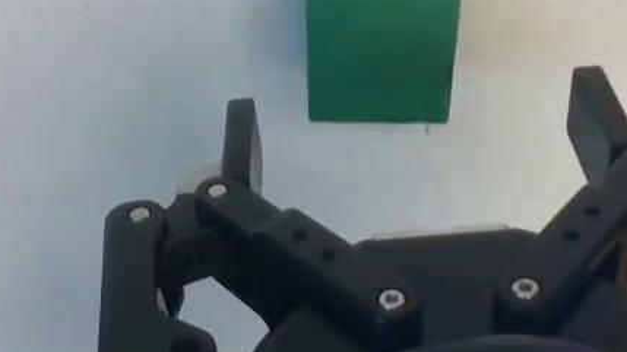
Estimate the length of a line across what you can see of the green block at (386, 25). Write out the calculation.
Real size ≈ 4.6 cm
Opposite edges: (307, 25), (456, 25)
Size in pixels = 456 − 307 = 149 px
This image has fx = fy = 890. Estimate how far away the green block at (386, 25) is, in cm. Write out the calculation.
Distance = focal length × real size / size in pixels = 890 × 4.6 / 149 = 27.5 cm
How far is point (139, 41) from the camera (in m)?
0.349
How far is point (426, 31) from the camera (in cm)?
27.8
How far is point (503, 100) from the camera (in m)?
0.357
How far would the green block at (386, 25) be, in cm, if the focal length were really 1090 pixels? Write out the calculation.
Distance = focal length × real size / size in pixels = 1090 × 4.6 / 149 = 33.7 cm
